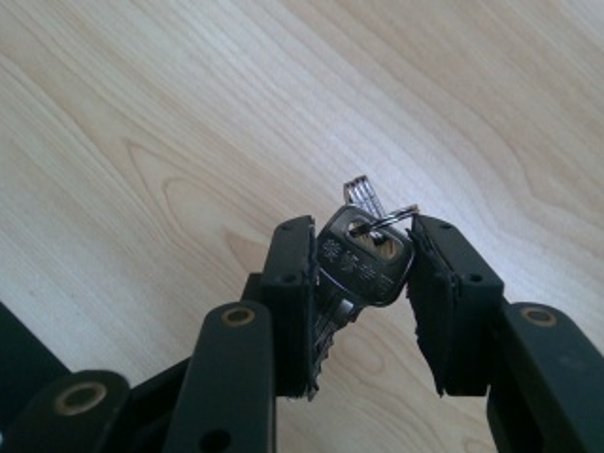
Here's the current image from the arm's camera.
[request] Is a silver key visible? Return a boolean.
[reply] True
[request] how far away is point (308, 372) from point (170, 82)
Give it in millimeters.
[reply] 188mm.
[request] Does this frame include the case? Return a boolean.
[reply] False
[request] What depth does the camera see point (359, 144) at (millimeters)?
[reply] 211mm.
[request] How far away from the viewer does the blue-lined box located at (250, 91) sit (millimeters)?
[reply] I can't answer that: there isn't a blue-lined box in the photo.
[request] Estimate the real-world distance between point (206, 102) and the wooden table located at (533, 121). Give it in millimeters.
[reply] 172mm.
